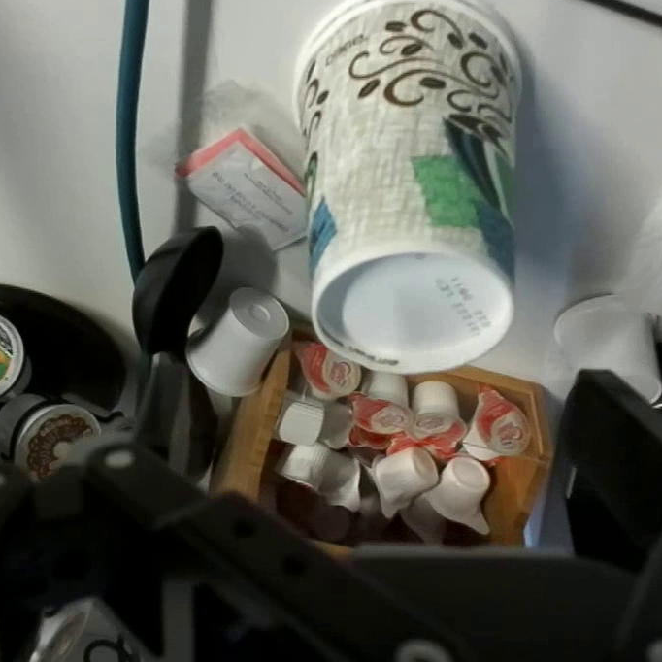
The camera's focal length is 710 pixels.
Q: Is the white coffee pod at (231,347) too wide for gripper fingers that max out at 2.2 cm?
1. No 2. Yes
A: 2
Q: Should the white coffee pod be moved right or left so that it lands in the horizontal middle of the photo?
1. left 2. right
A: 2
